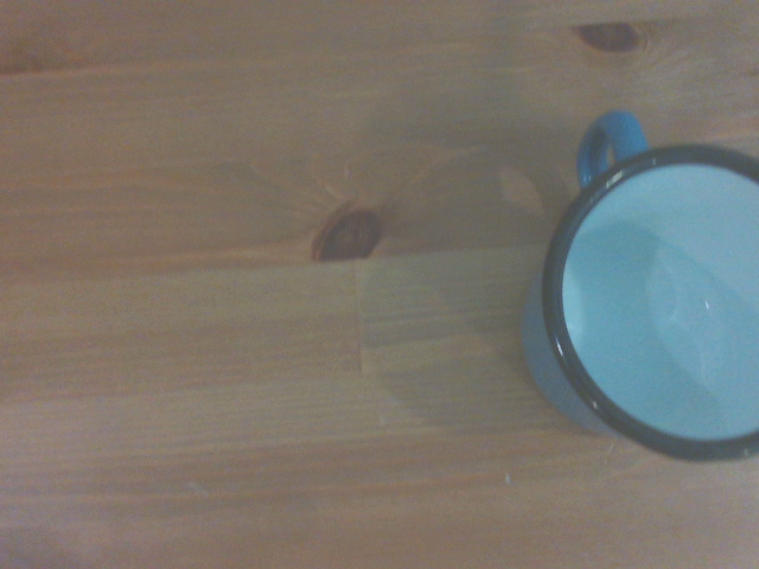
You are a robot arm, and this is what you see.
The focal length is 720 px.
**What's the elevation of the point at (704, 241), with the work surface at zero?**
about 2.4 centimetres

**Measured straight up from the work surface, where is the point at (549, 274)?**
about 7.9 centimetres

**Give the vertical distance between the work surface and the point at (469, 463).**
about 0.0 centimetres

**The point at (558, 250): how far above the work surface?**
about 8.0 centimetres

